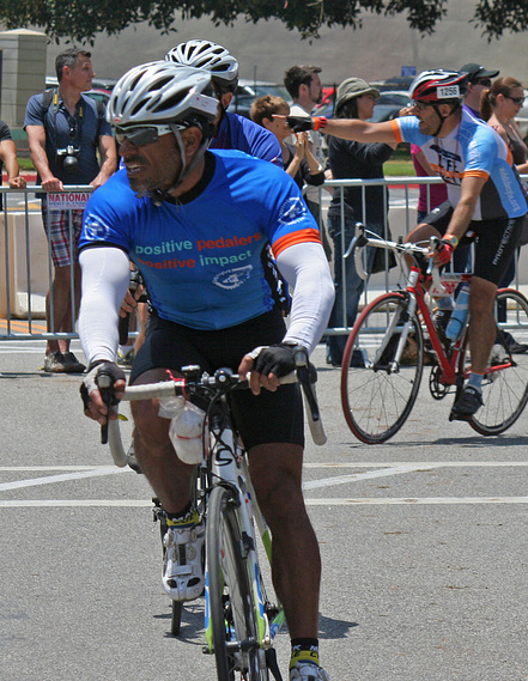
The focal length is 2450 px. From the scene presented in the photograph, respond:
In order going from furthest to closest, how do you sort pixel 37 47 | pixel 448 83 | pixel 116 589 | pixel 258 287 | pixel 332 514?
pixel 37 47, pixel 448 83, pixel 332 514, pixel 116 589, pixel 258 287

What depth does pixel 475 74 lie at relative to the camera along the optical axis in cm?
1542

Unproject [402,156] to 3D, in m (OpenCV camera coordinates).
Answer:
(4.22, -5.60, 74.43)

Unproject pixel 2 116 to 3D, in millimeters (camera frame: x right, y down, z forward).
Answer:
(-6518, -5591, 61223)

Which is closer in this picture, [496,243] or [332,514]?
[332,514]

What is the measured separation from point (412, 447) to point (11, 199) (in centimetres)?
699

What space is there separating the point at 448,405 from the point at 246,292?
929 centimetres

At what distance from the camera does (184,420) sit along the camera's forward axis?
6.36 meters

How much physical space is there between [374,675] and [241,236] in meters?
1.53

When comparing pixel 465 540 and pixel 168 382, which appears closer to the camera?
pixel 168 382

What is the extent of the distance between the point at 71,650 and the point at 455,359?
660 cm

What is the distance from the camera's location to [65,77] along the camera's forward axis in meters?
18.2

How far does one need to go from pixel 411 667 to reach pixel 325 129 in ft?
23.6

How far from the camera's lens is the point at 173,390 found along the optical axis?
597 cm

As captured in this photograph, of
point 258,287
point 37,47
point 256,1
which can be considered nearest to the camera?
point 258,287

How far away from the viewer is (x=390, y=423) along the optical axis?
1421 cm

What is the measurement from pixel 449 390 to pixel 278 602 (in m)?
7.75

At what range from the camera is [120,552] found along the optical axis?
1002 centimetres

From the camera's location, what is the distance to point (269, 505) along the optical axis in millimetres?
6717

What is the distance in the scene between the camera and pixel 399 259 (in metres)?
14.2

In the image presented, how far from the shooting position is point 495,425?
578 inches

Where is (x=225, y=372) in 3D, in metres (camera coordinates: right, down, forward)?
(-0.09, 0.08, 6.07)
